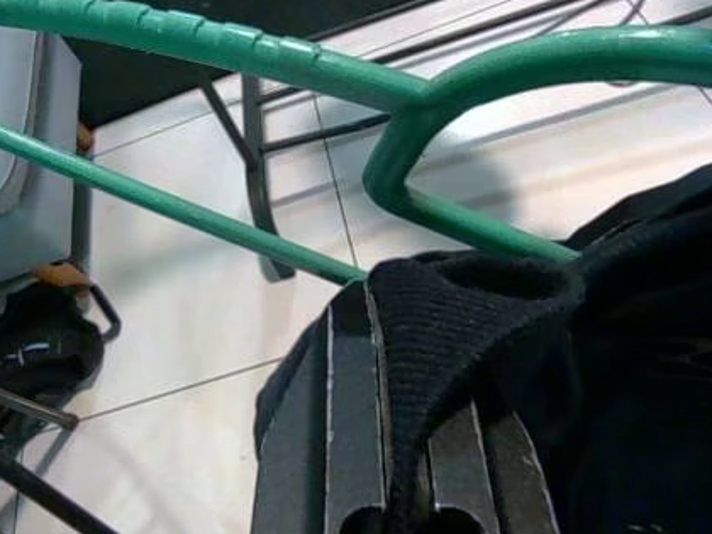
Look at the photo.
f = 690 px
What's the range from the camera to the surface at (256, 322)? Tell me briefly.
Approximately 1042 mm.
Can you tell how far the surface at (614, 68) is from the camera? Tell me briefly.
Maybe 96 mm.
Which sits closer to the camera, the surface at (543, 0) or the surface at (490, 321), in this frame? Tell me briefly.
Looks like the surface at (490, 321).
